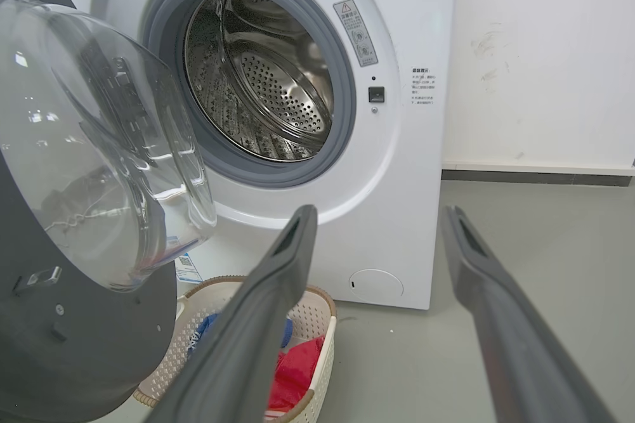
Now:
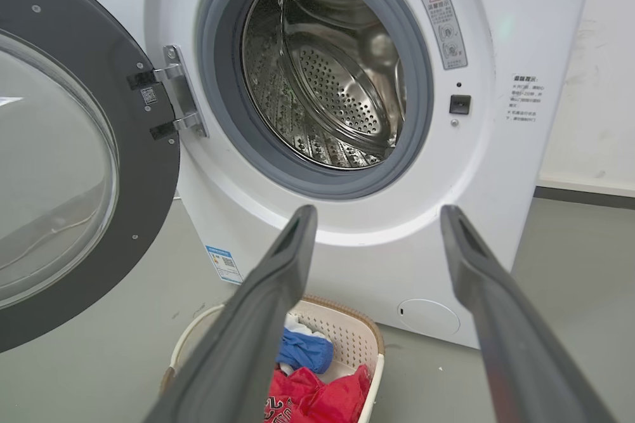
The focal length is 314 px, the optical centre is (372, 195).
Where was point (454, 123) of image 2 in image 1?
[374, 111]
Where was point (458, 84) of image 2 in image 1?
[373, 78]
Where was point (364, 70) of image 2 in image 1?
[304, 74]
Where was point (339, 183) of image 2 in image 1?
[284, 172]
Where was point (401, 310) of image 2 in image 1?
[352, 283]
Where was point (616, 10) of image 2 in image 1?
[515, 14]
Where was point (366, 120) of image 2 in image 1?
[310, 120]
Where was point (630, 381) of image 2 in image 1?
[549, 320]
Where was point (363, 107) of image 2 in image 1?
[306, 108]
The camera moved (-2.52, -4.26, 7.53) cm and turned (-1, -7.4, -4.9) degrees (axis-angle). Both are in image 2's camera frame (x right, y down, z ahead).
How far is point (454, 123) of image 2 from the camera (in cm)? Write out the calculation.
In image 1: (374, 111)
Lens distortion: small
With the camera's turn undone = (374, 111) rotated by (1, 7.4, 4.9) degrees = (422, 106)
Disparity in x = 422 − 454 = -32 px
Pixels from centre = 422 − 372 = 50 px
Depth = (focal length × move right − pixels from centre × move ahead) / disparity = (314 × (-2.52) − 50 × 7.53) / (-32) = (-791.28 − 376.5) / (-32) = -1167.78 / (-32) = 36.5 cm
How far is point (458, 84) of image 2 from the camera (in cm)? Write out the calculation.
In image 1: (373, 78)
Lens distortion: small
With the camera's turn undone = (373, 78) rotated by (1, 7.4, 4.9) degrees = (424, 73)
Disparity in x = 424 − 458 = -34 px
Pixels from centre = 424 − 372 = 52 px
Depth = (focal length × move right − pixels from centre × move ahead) / disparity = (314 × (-2.52) − 52 × 7.53) / (-34) = (-791.28 − 391.56) / (-34) = -1182.84 / (-34) = 34.8 cm
